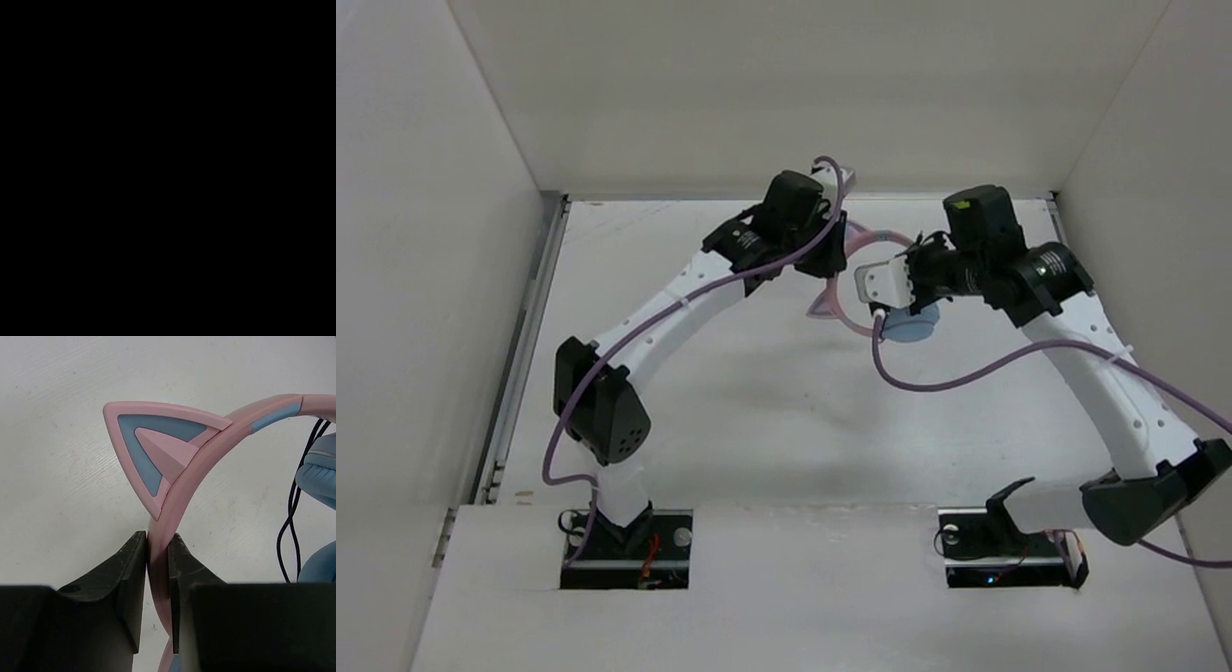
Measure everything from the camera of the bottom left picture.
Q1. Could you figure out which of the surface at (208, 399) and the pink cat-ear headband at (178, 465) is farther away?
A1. the surface at (208, 399)

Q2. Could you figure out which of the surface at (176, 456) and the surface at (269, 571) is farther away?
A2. the surface at (269, 571)

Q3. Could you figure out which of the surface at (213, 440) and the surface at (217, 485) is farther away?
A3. the surface at (217, 485)

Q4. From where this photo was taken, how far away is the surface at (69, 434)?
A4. 14.5 in

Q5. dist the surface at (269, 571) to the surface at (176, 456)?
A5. 15.0 in

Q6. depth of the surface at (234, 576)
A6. 16.6 in

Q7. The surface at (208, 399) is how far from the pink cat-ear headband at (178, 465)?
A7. 13.4 in

